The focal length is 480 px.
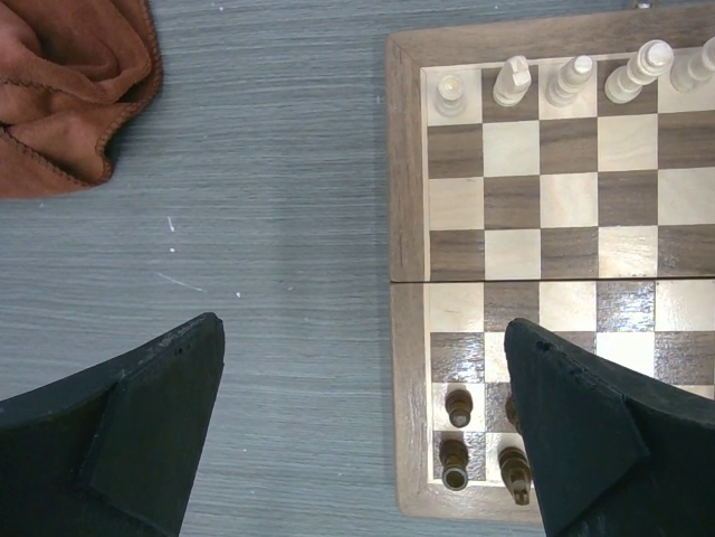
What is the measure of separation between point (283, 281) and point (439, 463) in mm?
150

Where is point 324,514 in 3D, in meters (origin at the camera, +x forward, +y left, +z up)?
(0.326, 0.022, -0.167)

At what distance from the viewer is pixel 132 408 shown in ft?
0.306

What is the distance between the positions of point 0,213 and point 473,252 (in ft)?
1.109

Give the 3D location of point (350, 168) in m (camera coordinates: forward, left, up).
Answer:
(0.308, 0.004, 0.064)

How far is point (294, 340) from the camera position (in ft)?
1.057

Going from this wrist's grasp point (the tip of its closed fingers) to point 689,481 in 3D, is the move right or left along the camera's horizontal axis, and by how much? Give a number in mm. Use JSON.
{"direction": "right", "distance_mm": 42}

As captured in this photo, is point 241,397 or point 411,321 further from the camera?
point 241,397

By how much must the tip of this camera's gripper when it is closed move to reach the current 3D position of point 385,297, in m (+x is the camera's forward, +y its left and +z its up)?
(0.160, -0.017, 0.001)

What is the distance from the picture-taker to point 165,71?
326 mm

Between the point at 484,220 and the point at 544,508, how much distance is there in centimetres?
18.0

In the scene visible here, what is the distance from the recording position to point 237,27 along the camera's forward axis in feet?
1.036

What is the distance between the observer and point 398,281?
0.924ft

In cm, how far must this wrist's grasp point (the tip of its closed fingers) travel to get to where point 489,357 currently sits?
15.0

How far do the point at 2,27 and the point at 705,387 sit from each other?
439 mm

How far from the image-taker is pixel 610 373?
93 millimetres

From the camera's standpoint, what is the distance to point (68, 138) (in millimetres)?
311

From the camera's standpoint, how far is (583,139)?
0.849 feet

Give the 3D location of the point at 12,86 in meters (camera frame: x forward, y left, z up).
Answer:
(0.283, 0.199, 0.105)

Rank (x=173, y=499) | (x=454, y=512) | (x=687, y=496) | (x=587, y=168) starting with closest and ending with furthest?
(x=687, y=496), (x=173, y=499), (x=587, y=168), (x=454, y=512)

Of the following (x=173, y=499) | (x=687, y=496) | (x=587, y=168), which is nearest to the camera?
(x=687, y=496)

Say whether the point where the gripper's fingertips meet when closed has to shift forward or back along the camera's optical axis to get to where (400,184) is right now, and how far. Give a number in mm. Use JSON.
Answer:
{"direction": "forward", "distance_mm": 129}

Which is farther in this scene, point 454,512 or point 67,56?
point 67,56

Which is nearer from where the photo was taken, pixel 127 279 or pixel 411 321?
pixel 411 321

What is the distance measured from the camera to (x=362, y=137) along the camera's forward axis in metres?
0.306

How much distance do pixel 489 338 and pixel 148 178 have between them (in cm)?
24.9

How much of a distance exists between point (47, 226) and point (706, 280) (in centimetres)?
42.3
